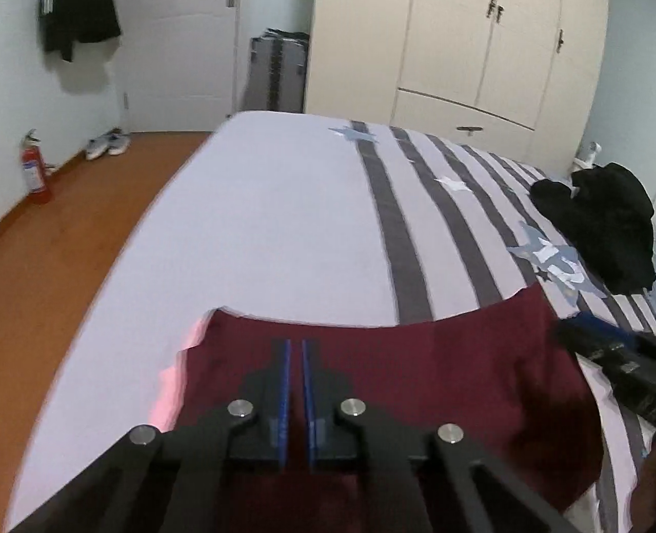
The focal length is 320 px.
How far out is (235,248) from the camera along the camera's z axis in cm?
33.4

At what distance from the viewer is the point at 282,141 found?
0.578m

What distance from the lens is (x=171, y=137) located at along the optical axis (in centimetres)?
173.6

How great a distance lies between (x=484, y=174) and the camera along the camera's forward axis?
0.620 metres

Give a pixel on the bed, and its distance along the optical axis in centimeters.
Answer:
(284, 232), 36.8 centimeters

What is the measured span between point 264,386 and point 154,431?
3.6cm

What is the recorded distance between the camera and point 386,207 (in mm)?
445

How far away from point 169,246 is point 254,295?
0.404 ft

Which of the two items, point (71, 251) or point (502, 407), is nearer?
point (502, 407)

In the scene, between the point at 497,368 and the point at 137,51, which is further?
the point at 137,51

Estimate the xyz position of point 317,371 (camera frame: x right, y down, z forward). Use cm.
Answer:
(-0.3, 3.3, 9.5)

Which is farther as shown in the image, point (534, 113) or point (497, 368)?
point (534, 113)

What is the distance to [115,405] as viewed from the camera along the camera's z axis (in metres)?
0.183

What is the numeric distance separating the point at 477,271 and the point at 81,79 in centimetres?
207.4

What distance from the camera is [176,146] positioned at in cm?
164.2

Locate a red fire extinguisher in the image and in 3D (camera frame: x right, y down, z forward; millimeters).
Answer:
(35, 172), at (-1375, -446, 953)

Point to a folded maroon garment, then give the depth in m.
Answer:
(432, 377), 0.208 m

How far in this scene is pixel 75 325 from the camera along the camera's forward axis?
2.382ft

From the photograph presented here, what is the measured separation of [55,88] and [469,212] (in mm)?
1902

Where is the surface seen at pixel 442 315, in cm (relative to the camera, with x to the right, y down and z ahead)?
(11.8, 5.0, 30.7)

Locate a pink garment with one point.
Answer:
(170, 387)
